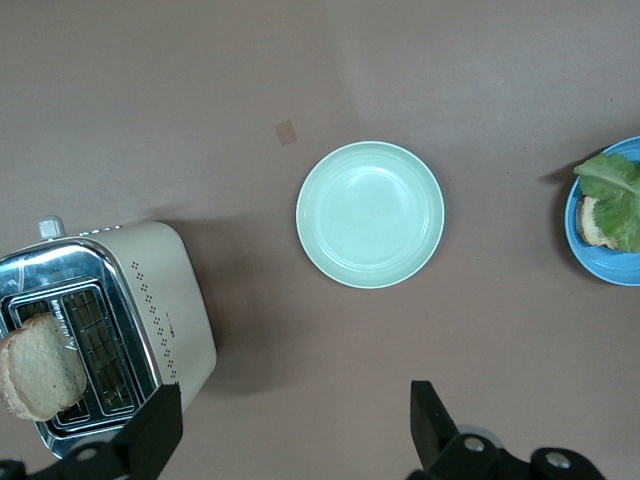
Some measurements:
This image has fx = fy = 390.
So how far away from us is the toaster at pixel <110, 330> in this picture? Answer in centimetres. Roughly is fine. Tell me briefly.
40 cm.
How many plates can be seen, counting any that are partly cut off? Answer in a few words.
Two plates
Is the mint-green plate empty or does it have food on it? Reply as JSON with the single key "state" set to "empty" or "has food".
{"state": "empty"}
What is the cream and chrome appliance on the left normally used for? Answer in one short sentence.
It is used for browning slices of bread.
